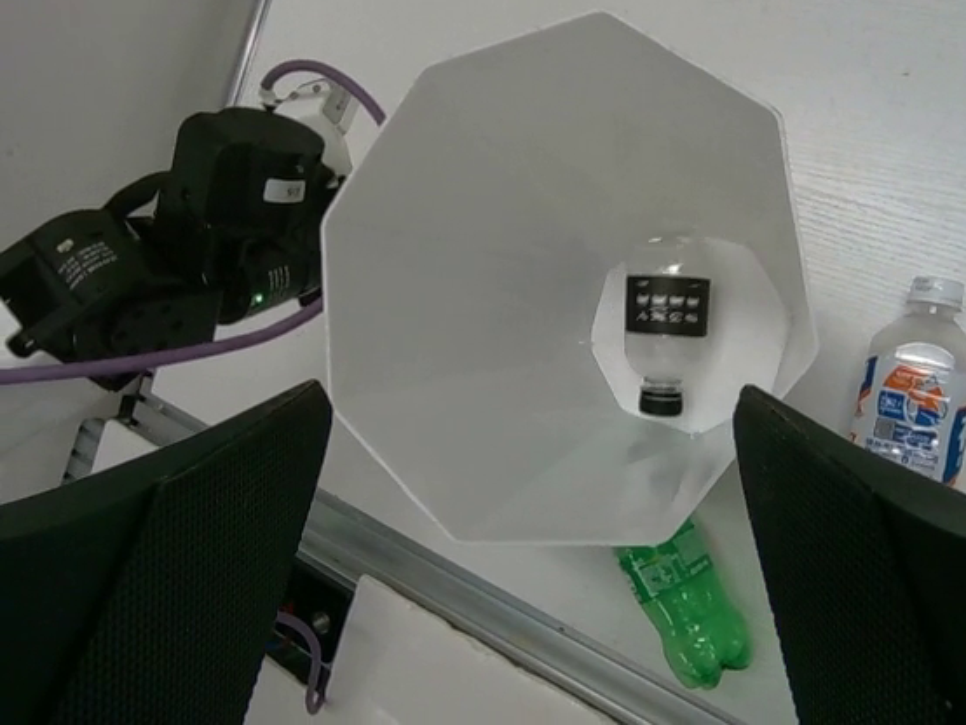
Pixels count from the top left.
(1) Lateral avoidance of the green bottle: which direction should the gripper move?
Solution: left
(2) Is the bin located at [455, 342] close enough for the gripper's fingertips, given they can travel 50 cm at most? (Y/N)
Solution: Y
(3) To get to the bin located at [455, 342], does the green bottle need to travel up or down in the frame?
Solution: up
